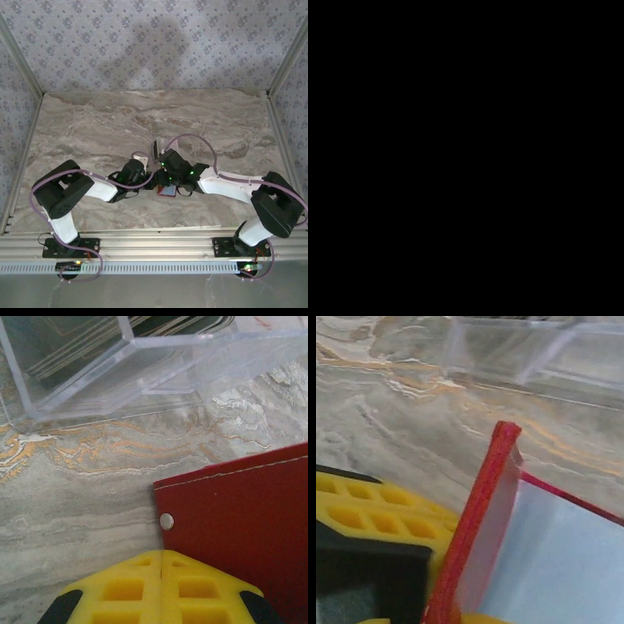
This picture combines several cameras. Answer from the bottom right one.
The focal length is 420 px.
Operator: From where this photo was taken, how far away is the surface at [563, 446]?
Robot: 0.153 m
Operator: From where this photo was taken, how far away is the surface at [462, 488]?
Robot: 0.158 m
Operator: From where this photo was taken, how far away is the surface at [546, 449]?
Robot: 0.154 m
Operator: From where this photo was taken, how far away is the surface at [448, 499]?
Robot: 0.158 m
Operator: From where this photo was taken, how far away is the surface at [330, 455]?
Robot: 0.170 m
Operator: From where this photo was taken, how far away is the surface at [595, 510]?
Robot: 0.147 m
